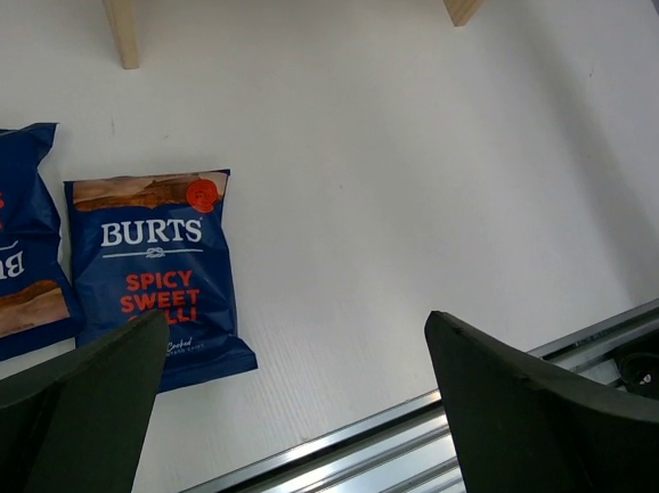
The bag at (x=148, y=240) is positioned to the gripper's left.
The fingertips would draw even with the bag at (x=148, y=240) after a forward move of 0.16 m.
